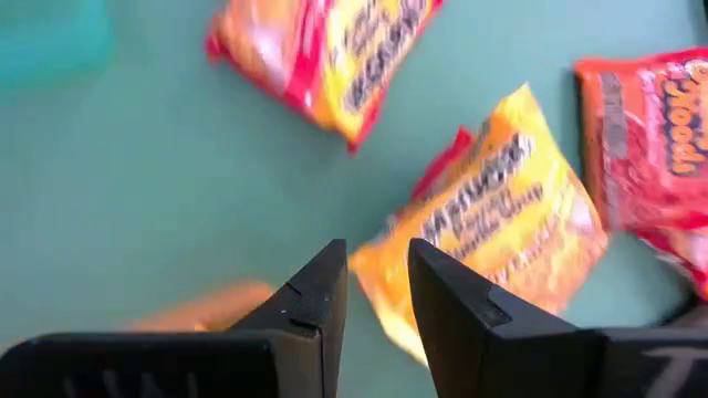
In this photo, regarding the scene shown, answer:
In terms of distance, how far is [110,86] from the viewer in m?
0.214

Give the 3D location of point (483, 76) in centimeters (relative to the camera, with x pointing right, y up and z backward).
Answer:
(9.8, 9.4, -27.5)

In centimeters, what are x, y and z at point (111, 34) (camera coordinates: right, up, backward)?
(-14.6, 9.9, -21.3)

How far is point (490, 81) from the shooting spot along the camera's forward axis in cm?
27.6

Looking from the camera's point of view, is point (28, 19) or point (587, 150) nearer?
point (28, 19)

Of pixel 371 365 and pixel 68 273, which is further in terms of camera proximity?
pixel 371 365

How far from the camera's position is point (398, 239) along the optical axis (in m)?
0.179

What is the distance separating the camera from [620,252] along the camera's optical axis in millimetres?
309

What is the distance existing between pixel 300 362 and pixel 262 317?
21mm

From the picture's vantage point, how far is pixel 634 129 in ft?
0.909

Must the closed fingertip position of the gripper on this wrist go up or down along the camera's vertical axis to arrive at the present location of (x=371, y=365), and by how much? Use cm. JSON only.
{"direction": "down", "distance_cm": 9.9}

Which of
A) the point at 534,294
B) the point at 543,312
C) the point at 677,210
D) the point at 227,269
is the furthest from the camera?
the point at 677,210

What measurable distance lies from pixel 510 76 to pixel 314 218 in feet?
0.615

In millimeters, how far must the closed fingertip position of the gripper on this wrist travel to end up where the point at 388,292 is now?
80

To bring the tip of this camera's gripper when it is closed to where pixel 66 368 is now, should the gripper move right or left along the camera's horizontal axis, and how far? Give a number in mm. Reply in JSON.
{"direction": "left", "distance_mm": 38}

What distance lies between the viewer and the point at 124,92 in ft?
0.708

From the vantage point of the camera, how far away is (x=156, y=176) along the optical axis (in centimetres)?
22.1

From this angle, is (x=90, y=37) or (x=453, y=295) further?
(x=90, y=37)

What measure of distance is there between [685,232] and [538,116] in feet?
0.615

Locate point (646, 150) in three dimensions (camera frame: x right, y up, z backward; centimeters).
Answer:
(22.4, 3.8, -27.5)

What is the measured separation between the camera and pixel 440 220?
0.183 meters

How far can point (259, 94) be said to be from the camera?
23.5 centimetres

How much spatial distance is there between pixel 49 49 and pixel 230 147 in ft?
0.371

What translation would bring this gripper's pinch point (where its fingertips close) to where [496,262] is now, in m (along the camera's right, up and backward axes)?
(0.064, -0.015, -0.080)

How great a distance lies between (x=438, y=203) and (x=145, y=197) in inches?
6.86

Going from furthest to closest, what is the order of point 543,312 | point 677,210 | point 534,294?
point 677,210
point 534,294
point 543,312

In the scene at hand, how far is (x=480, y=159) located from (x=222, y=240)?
6.43 inches
